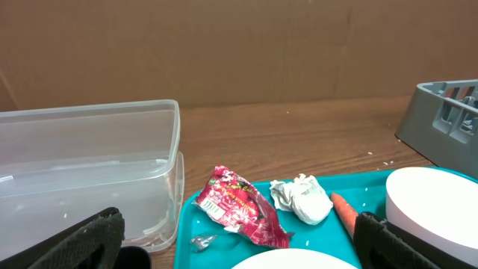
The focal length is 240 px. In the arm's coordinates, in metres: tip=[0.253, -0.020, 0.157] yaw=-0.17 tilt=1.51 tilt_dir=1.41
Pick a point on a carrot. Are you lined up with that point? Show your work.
Carrot: pixel (347, 214)
Going straight down, the gripper lands: below the picture
Offset right in the picture ~ 0.128 m
Offset up in the picture ~ 0.139 m
Picture right, in the arm's axes = (cos(yaw), sin(yaw)) = (cos(-0.17), sin(-0.17)) = (0.986, -0.169)
Picture up, in the arm's axes = (-sin(yaw), cos(yaw)) = (0.169, 0.986)
Move = offset right * picture right + offset up * picture up = 0.128 * (0.986, -0.169) + 0.139 * (0.169, 0.986) = (0.150, 0.115) m
Goal = tip + move = (0.253, -0.020) + (0.150, 0.115) = (0.403, 0.095) m
Length of the move = sqrt(0.150**2 + 0.115**2) = 0.189 m
Lined up (within 0.02 m)? 0.189 >= 0.02, so no
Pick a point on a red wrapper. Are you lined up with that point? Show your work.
Red wrapper: pixel (234, 205)
Going straight down, the gripper lands: below the picture
Offset right in the picture ~ -0.006 m
Offset up in the picture ~ 0.156 m
Picture right, in the arm's axes = (cos(yaw), sin(yaw)) = (cos(-0.17), sin(-0.17)) = (0.986, -0.169)
Picture up, in the arm's axes = (-sin(yaw), cos(yaw)) = (0.169, 0.986)
Move = offset right * picture right + offset up * picture up = -0.006 * (0.986, -0.169) + 0.156 * (0.169, 0.986) = (0.020, 0.155) m
Goal = tip + move = (0.253, -0.020) + (0.020, 0.155) = (0.273, 0.135) m
Length of the move = sqrt(0.020**2 + 0.155**2) = 0.156 m
Lined up (within 0.02 m)? 0.156 >= 0.02, so no
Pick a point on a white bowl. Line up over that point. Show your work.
White bowl: pixel (432, 196)
Going straight down, the gripper lands: below the picture
Offset right in the picture ~ 0.222 m
Offset up in the picture ~ 0.142 m
Picture right, in the arm's axes = (cos(yaw), sin(yaw)) = (cos(-0.17), sin(-0.17)) = (0.986, -0.169)
Picture up, in the arm's axes = (-sin(yaw), cos(yaw)) = (0.169, 0.986)
Move = offset right * picture right + offset up * picture up = 0.222 * (0.986, -0.169) + 0.142 * (0.169, 0.986) = (0.243, 0.102) m
Goal = tip + move = (0.253, -0.020) + (0.243, 0.102) = (0.496, 0.082) m
Length of the move = sqrt(0.243**2 + 0.102**2) = 0.264 m
Lined up already (within 0.02 m)? 0.264 >= 0.02, so no
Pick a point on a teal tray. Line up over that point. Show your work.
Teal tray: pixel (323, 237)
Going straight down, the gripper lands: below the picture
Offset right in the picture ~ 0.096 m
Offset up in the picture ~ 0.118 m
Picture right, in the arm's axes = (cos(yaw), sin(yaw)) = (cos(-0.17), sin(-0.17)) = (0.986, -0.169)
Picture up, in the arm's axes = (-sin(yaw), cos(yaw)) = (0.169, 0.986)
Move = offset right * picture right + offset up * picture up = 0.096 * (0.986, -0.169) + 0.118 * (0.169, 0.986) = (0.115, 0.100) m
Goal = tip + move = (0.253, -0.020) + (0.115, 0.100) = (0.368, 0.080) m
Length of the move = sqrt(0.115**2 + 0.100**2) = 0.152 m
Lined up already (within 0.02 m)? 0.152 >= 0.02, so no
